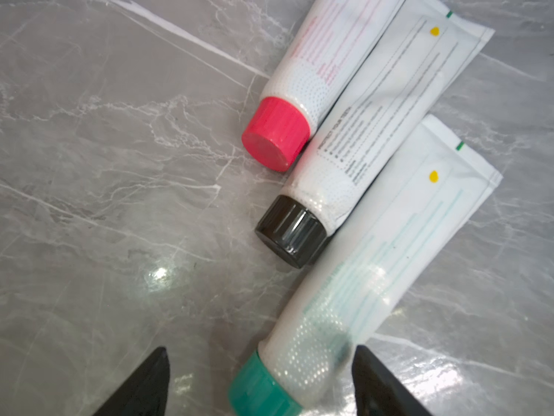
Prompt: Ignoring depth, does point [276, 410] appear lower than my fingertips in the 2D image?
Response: yes

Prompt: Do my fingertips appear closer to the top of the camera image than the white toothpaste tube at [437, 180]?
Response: no

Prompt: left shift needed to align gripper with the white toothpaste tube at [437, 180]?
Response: no

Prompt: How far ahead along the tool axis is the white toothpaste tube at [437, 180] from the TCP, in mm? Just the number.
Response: 51

